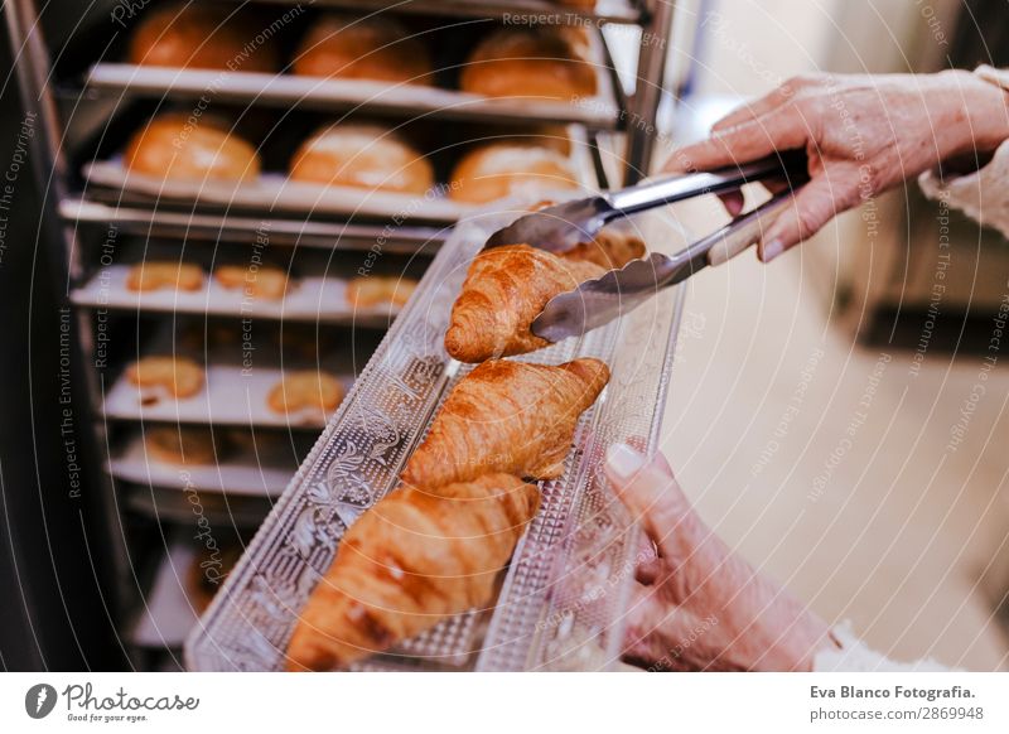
What's the depth to the decorative cut glass dish? Tell me briefly.
The range from the camera to the decorative cut glass dish is 608 millimetres.
What's the depth to the bread roll at [362, 160]? Tell me briefly.
The range from the camera to the bread roll at [362, 160] is 692 millimetres.
What's the depth to the metal tongs at [655, 265]? Tell me briefly.
The range from the camera to the metal tongs at [655, 265] is 639 millimetres.
